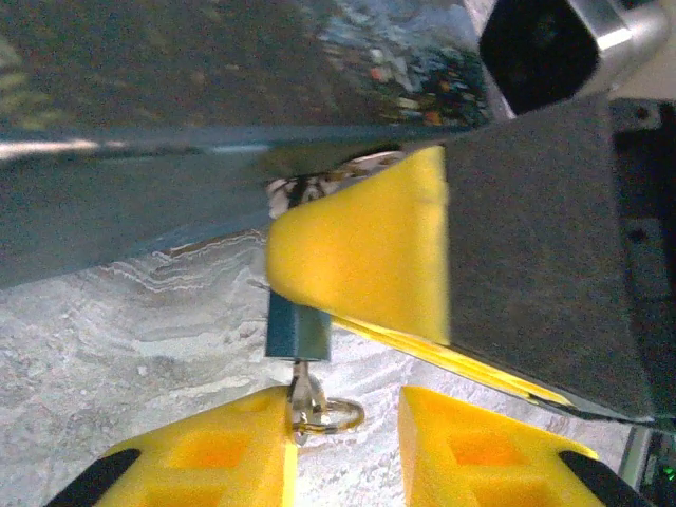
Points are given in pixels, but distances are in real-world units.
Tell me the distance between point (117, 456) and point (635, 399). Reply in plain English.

The straight-line distance between point (117, 456) and point (635, 399) is 79 millimeters.

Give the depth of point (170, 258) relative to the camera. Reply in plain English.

The z-distance from the camera to point (170, 258) is 130 millimeters.

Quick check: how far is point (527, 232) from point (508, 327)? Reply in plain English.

Point (527, 232) and point (508, 327) are 16 millimeters apart.

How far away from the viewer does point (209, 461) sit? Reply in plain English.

Point (209, 461) is at a depth of 74 millimeters.

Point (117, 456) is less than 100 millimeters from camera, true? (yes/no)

yes

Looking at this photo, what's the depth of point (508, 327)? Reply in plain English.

Point (508, 327) lies at roughly 63 millimeters from the camera.

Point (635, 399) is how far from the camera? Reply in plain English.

By my estimate, point (635, 399) is 61 millimeters from the camera.

